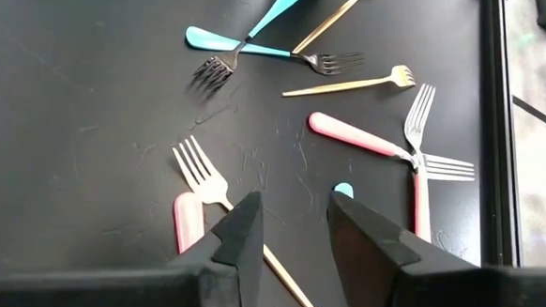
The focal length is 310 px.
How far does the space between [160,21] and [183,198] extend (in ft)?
0.472

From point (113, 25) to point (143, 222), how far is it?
148mm

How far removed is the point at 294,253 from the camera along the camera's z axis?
0.795 feet

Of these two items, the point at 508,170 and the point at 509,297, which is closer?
the point at 509,297

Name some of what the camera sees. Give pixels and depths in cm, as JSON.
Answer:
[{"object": "pink fork", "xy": [189, 221], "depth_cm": 20.8}]

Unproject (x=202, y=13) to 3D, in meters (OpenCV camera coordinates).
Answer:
(-0.061, -0.120, 0.262)

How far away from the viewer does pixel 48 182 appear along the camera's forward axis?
18.2 centimetres

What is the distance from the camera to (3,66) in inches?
7.37

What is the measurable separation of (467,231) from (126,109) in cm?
36.1

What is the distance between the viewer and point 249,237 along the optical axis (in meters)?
0.074

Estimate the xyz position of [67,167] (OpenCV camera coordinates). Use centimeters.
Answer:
(-13.1, 0.9, 18.8)

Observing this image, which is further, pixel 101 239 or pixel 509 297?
pixel 101 239

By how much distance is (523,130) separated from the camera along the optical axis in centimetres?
211.8

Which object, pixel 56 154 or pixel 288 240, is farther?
pixel 288 240

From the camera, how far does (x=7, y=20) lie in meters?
0.195

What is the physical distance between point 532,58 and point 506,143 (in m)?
2.835

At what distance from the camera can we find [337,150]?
0.288m

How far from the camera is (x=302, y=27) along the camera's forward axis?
1.013 feet
